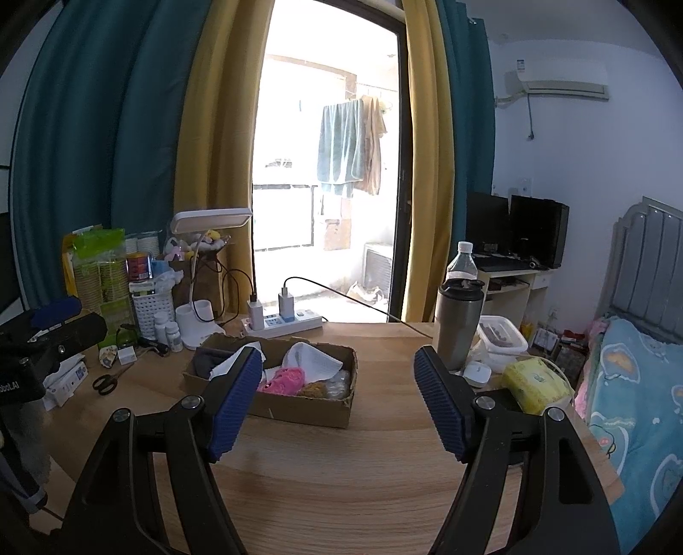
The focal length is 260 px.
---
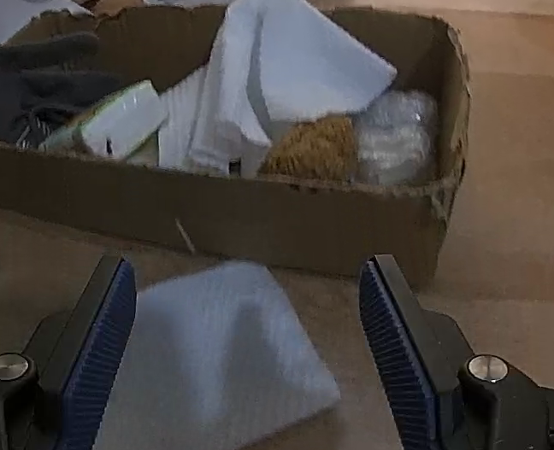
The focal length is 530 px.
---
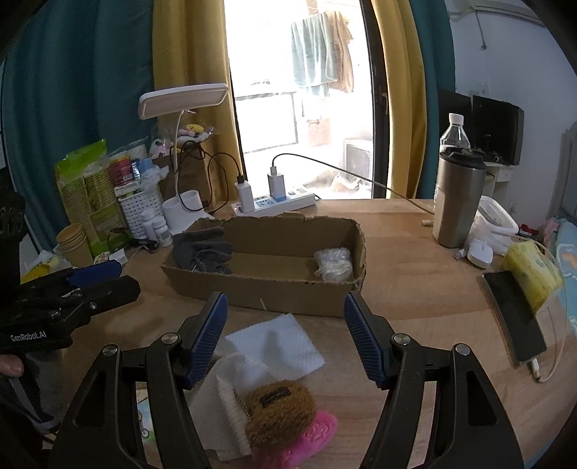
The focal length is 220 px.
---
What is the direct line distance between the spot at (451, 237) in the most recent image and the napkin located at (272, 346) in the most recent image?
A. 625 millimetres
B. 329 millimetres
B. 329 millimetres
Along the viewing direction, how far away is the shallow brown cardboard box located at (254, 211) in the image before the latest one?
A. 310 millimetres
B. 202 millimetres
B. 202 millimetres
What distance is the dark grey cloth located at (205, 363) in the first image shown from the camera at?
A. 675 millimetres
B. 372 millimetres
B. 372 millimetres
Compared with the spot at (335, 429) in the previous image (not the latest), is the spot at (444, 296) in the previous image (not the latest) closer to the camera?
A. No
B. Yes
A. No
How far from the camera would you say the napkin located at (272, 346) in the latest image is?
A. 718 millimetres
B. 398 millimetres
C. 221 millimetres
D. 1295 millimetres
C. 221 millimetres
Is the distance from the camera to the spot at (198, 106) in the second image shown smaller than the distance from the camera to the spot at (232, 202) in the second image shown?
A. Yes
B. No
B. No
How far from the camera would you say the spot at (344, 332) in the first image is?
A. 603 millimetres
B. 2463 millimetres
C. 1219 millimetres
A. 603 millimetres
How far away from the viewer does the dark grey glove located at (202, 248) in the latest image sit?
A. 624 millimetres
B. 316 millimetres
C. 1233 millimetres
B. 316 millimetres
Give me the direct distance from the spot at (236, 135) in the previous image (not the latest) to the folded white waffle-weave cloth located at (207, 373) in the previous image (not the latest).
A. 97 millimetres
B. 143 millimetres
A. 97 millimetres
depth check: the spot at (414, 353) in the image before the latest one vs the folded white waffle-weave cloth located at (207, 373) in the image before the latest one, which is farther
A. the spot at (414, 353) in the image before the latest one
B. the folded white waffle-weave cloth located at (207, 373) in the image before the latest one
B. the folded white waffle-weave cloth located at (207, 373) in the image before the latest one
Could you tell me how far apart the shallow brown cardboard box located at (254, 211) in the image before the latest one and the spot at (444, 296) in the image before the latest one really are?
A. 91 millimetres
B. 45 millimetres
A. 91 millimetres
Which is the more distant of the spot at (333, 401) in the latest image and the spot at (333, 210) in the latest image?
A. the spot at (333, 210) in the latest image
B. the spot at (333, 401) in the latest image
A. the spot at (333, 210) in the latest image
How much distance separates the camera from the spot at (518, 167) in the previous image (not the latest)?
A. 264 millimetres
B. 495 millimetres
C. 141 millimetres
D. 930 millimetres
A. 264 millimetres
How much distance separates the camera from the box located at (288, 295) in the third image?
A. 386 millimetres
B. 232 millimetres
B. 232 millimetres
